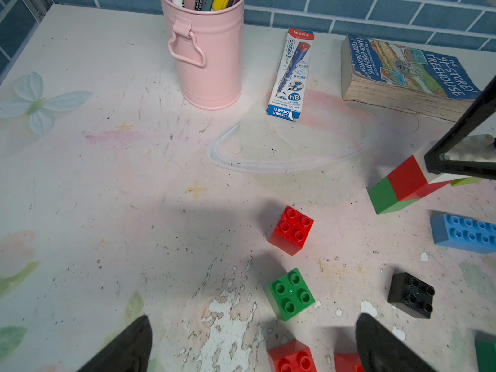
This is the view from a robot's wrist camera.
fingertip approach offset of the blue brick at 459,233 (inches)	5.4
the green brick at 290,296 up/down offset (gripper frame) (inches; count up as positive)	-2.7
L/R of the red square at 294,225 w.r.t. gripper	right
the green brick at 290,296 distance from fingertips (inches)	4.0
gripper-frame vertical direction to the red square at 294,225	down
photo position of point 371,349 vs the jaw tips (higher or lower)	lower
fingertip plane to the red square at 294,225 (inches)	4.6
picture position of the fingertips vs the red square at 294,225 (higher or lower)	lower
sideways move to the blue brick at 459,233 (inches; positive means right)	9.4
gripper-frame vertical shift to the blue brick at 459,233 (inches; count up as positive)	-2.1
